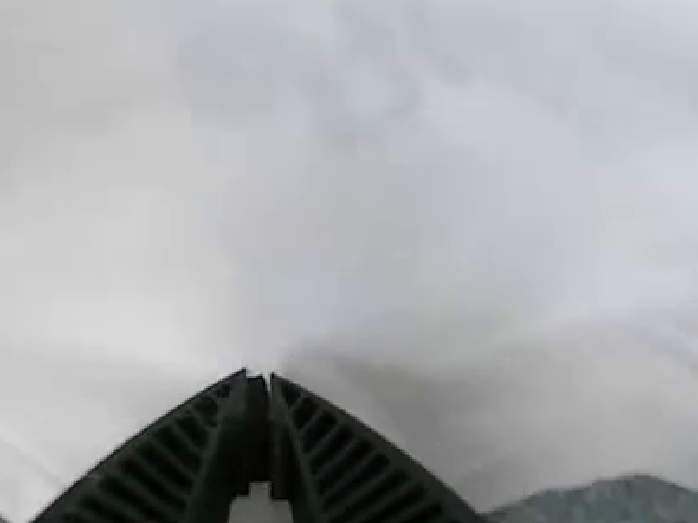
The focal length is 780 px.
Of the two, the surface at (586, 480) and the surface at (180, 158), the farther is the surface at (586, 480).
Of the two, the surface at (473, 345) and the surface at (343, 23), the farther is the surface at (473, 345).
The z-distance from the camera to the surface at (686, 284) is 5.2 inches.
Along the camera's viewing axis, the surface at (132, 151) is 5.3 inches out.
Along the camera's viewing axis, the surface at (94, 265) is 5.9 inches out.
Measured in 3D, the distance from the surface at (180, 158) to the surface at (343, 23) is 1.5 inches.
